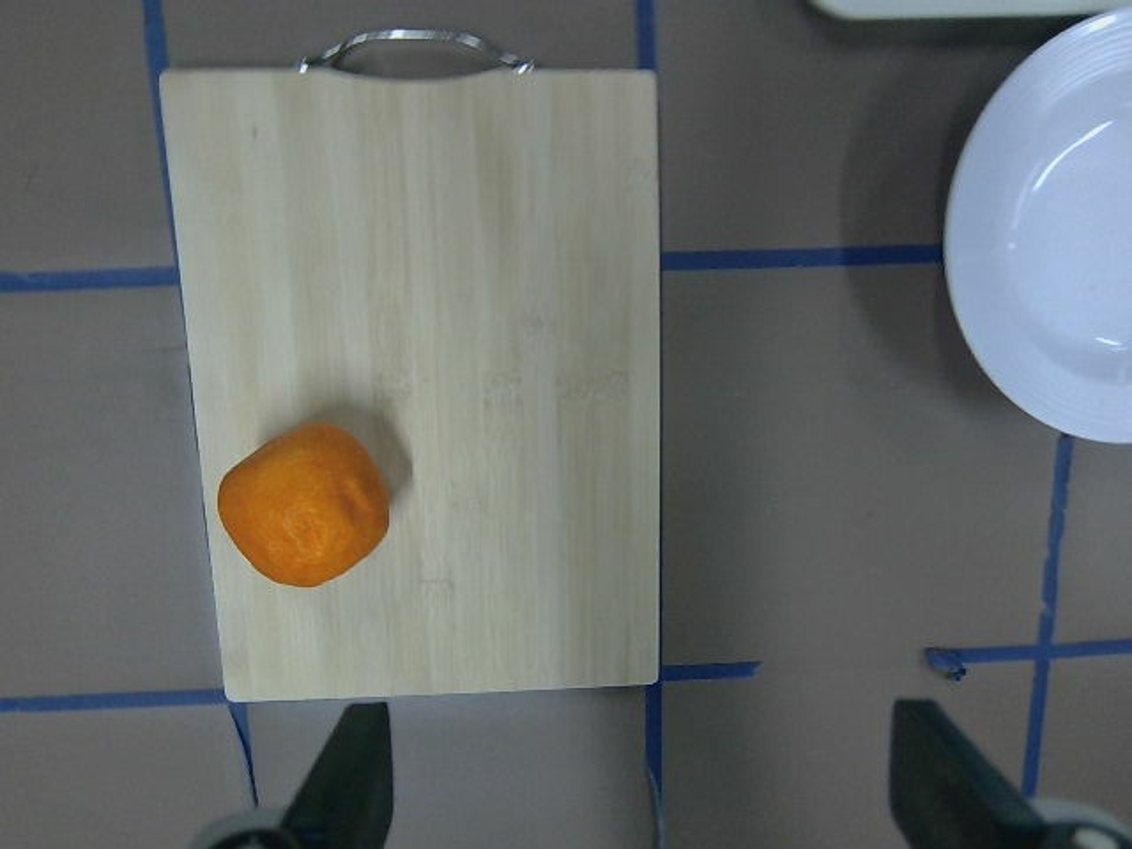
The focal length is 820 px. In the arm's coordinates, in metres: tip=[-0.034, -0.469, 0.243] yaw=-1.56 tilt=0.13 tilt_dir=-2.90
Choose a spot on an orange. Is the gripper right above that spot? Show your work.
Orange: pixel (305, 503)
Going straight down, the gripper lands at: (584, 429)
Offset right in the picture ≈ -0.117 m
Offset up in the picture ≈ -0.014 m
Picture right, in the arm's axes = (cos(yaw), sin(yaw)) = (cos(-1.56), sin(-1.56)) = (0.011, -1.000)
Picture up, in the arm's axes = (-sin(yaw), cos(yaw)) = (1.000, 0.011)
Move = offset right · picture right + offset up · picture up = -0.117 · (0.011, -1.000) + (-0.014) · (1.000, 0.011) = (-0.015, 0.117) m
New position = tip + move = (-0.034, -0.469) + (-0.015, 0.117) = (-0.049, -0.352) m
Distance to move = √((-0.015)² + 0.117²) = 0.118 m
Lined up (within 0.02 m)? 0.118 ≥ 0.02, so no
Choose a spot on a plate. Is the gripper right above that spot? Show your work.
Plate: pixel (1039, 204)
Going straight down, the gripper lands at: (584, 429)
Offset right in the picture ≈ 0.217 m
Offset up in the picture ≈ 0.100 m
Picture right, in the arm's axes = (cos(yaw), sin(yaw)) = (cos(-1.56), sin(-1.56)) = (0.011, -1.000)
Picture up, in the arm's axes = (-sin(yaw), cos(yaw)) = (1.000, 0.011)
Move = offset right · picture right + offset up · picture up = 0.217 · (0.011, -1.000) + 0.100 · (1.000, 0.011) = (0.102, -0.216) m
New position = tip + move = (-0.034, -0.469) + (0.102, -0.216) = (0.068, -0.685) m
Distance to move = √(0.102² + (-0.216)²) = 0.239 m
Lined up (within 0.02 m)? 0.239 ≥ 0.02, so no
